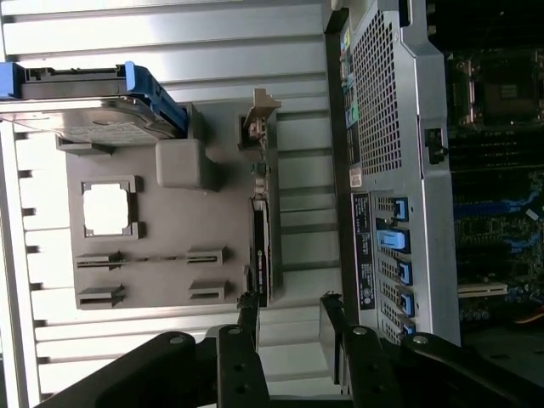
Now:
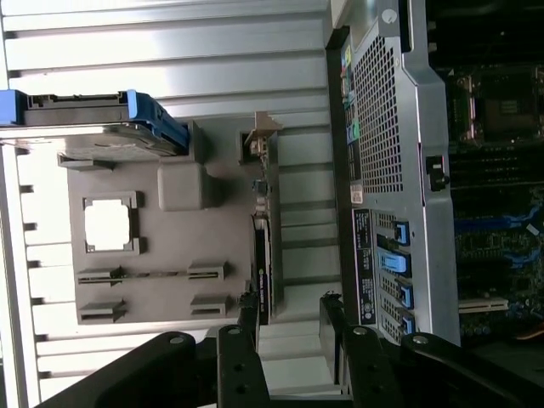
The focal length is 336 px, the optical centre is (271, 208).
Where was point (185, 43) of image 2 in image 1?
[184, 28]
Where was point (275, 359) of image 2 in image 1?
[274, 345]
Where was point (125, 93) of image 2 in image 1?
[123, 66]
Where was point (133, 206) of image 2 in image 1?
[132, 190]
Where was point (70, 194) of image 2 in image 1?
[69, 178]
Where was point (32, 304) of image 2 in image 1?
[31, 290]
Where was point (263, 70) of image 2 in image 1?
[262, 55]
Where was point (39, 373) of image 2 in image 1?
[38, 359]
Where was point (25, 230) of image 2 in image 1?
[23, 215]
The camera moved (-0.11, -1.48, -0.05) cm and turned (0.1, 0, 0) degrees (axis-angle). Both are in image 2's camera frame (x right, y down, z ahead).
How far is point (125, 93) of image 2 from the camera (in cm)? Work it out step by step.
In image 1: (123, 66)
Lens distortion: small
Corrected for the turn = (123, 66) rotated by (-0.1, 0, 0) degrees = (123, 67)
Disparity in y = 67 - 93 = -26 px
Pixels from centre = 67 - 208 = -141 px
Depth = (focal length * move down - pixels from centre * move ahead) / disparity = (336 * (-1.48) - (-141) * (-0.05)) / (-26) = (-497.28 - 7.05) / (-26) = -504.33 / (-26) = 19.4 cm
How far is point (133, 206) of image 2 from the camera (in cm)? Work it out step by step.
In image 1: (132, 190)
Lens distortion: small
Corrected for the turn = (132, 190) rotated by (-0.1, 0, 0) degrees = (132, 191)
Disparity in y = 191 - 206 = -15 px
Pixels from centre = 191 - 208 = -17 px
Depth = (focal length * move down - pixels from centre * move ahead) / disparity = (336 * (-1.48) - (-17) * (-0.05)) / (-15) = (-497.28 - 0.85) / (-15) = -498.13 / (-15) = 33.2 cm
